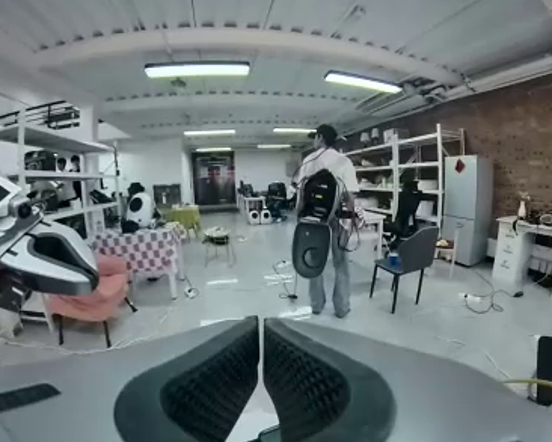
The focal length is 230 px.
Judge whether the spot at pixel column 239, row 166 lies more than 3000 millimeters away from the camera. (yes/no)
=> Yes.
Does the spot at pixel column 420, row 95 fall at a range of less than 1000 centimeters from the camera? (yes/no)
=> Yes.
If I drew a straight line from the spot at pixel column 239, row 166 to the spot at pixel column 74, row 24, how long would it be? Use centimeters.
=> Around 617.6 centimeters, point to point.
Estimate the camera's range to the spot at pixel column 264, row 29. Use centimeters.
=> Maybe 300.4 centimeters.
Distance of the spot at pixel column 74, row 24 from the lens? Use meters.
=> Roughly 1.921 meters.
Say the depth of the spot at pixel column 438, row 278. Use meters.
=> Looks like 3.739 meters.
